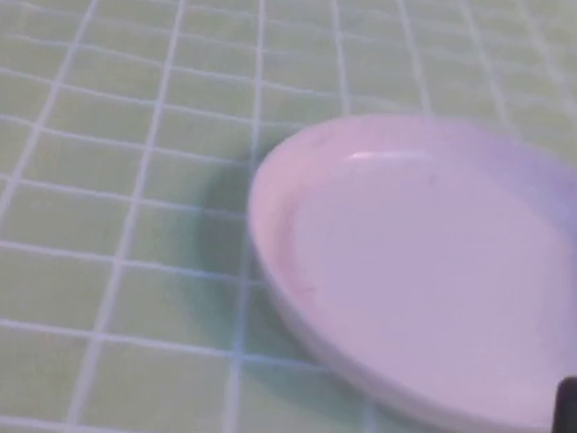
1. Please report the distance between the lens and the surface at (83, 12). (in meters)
0.467 meters
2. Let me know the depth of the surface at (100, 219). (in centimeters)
32.7 centimeters
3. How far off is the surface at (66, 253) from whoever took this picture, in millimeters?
308 millimeters
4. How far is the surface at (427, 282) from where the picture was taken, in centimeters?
33.7 centimeters
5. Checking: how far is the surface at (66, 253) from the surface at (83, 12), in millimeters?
206 millimeters
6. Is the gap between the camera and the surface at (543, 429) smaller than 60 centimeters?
yes
